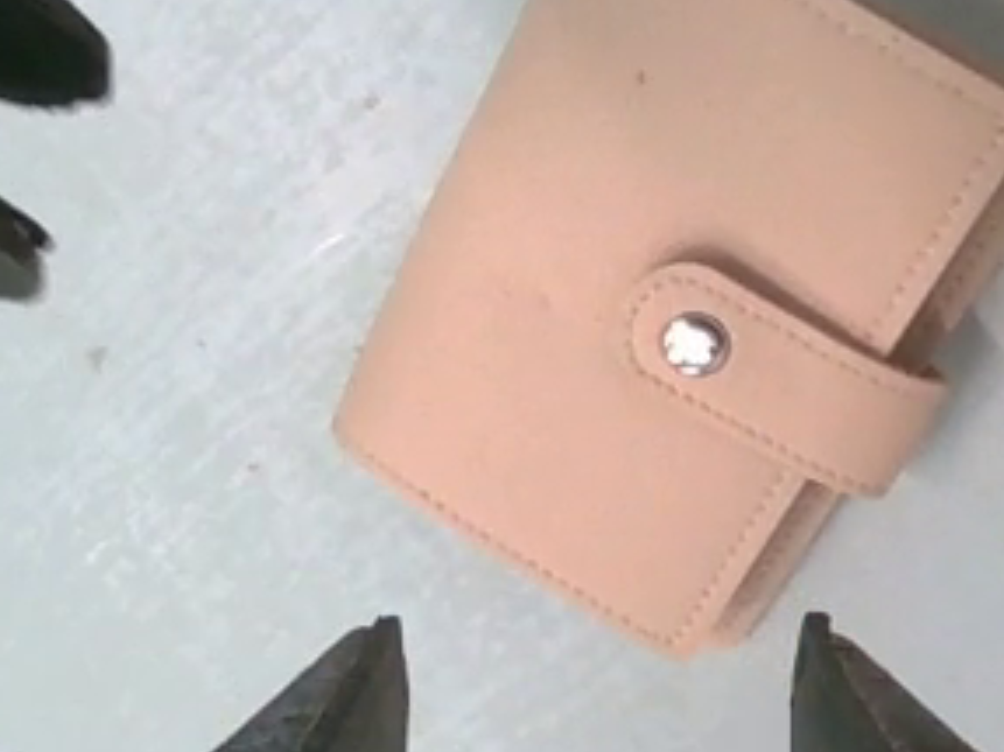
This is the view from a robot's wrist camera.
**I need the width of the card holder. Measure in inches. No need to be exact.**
3 in

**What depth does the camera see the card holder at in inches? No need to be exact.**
9 in

